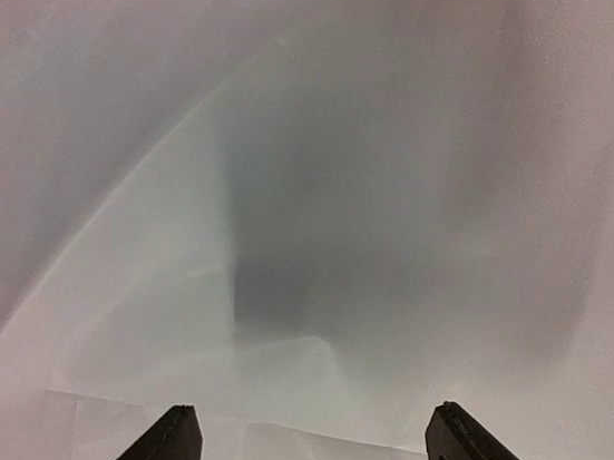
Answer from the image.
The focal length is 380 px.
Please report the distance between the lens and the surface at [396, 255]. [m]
0.136 meters
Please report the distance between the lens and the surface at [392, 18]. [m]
0.123 meters
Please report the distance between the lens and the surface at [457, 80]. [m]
0.119 meters
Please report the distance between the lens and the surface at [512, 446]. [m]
0.128 meters
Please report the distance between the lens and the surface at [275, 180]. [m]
0.148 meters
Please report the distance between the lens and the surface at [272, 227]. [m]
0.152 meters
